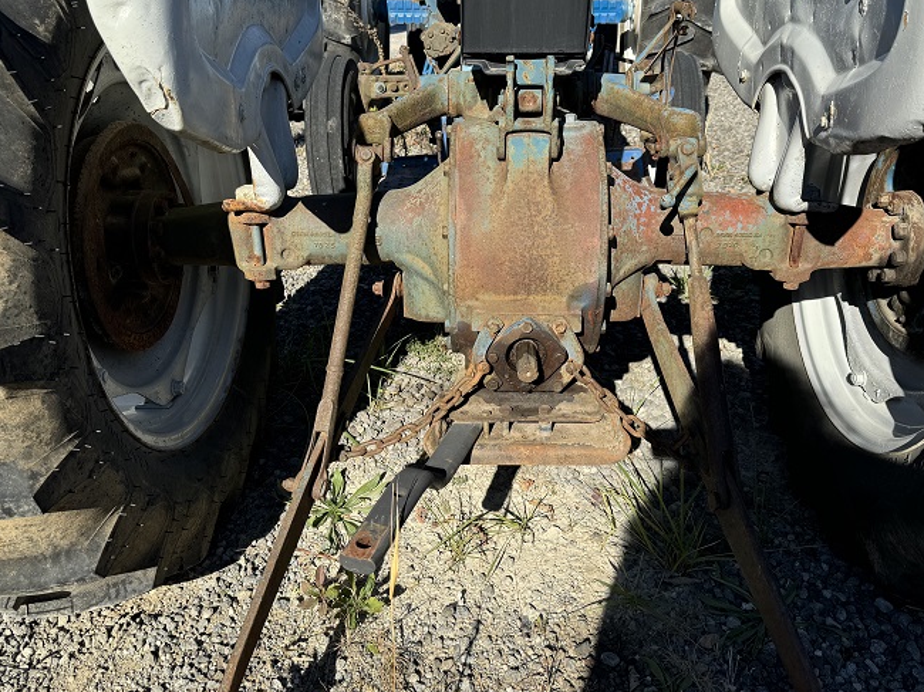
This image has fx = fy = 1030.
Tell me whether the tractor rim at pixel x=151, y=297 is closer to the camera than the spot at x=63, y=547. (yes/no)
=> no
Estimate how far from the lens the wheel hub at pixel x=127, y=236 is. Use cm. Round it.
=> 181
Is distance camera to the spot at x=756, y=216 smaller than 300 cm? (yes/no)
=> yes
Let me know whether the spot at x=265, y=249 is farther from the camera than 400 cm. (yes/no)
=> no
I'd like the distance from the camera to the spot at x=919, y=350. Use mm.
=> 1873
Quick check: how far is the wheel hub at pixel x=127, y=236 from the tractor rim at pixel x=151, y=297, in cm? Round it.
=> 14
